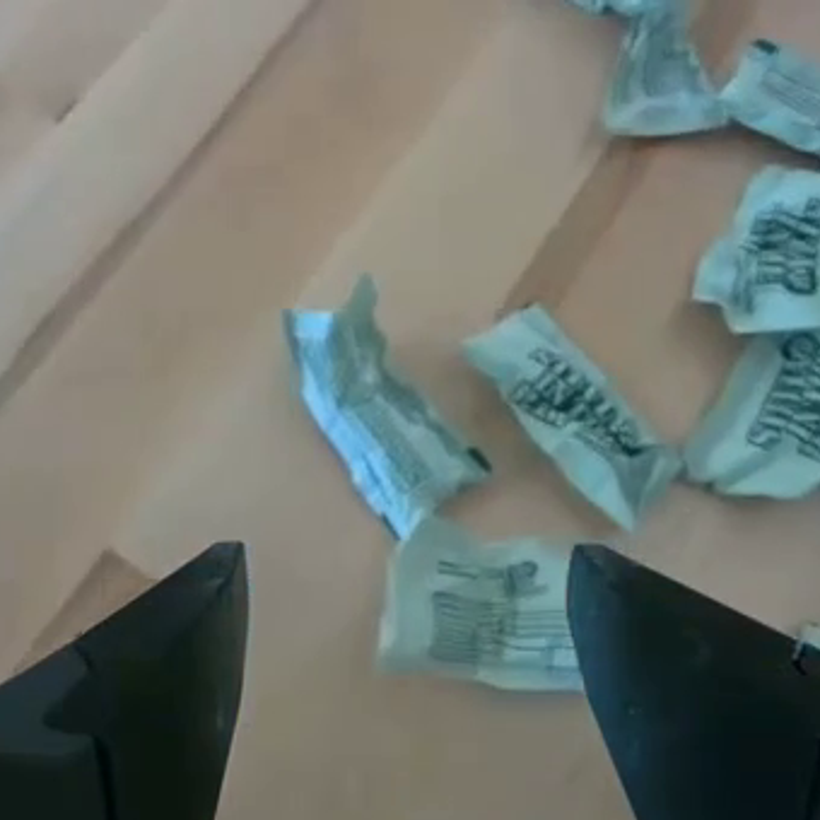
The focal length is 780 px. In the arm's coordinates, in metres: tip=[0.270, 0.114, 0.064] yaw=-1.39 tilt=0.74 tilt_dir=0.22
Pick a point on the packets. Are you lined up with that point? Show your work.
Packets: at (478, 611)
Spot straight below the gripper: (402, 634)
Offset right in the picture ≈ 0.016 m
Offset up in the picture ≈ 0.006 m
Picture right, in the arm's axes = (cos(yaw), sin(yaw)) = (cos(-1.39), sin(-1.39)) = (0.180, -0.984)
Picture up, in the arm's axes = (-sin(yaw), cos(yaw)) = (0.984, 0.180)
Move = offset right × picture right + offset up × picture up = 0.016 × (0.180, -0.984) + 0.006 × (0.984, 0.180) = (0.009, -0.015) m
New position = tip + move = (0.270, 0.114) + (0.009, -0.015) = (0.279, 0.099) m
Length of the move = √(0.009² + (-0.015)²) = 0.017 m
Lined up (within 0.02 m)? 0.017 < 0.02, so yes
